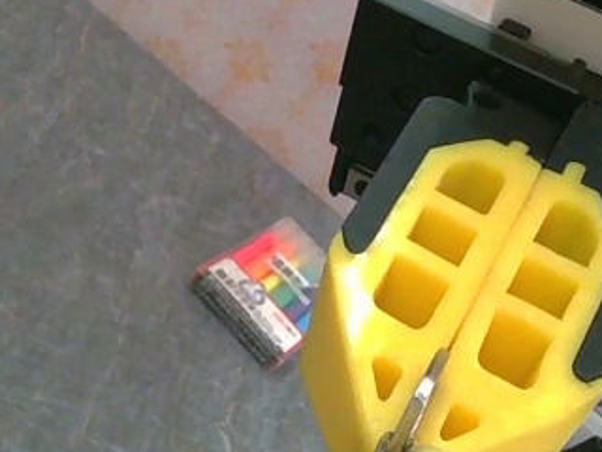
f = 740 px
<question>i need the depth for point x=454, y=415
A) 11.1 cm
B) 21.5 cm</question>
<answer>A</answer>
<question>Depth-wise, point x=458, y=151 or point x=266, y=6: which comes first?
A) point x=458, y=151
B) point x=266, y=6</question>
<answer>A</answer>
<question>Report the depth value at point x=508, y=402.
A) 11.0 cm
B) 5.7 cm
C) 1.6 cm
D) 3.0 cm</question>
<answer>A</answer>
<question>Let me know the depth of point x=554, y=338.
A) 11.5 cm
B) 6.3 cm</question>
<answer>A</answer>
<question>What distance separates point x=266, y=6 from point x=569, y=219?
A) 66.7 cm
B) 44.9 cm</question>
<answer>A</answer>
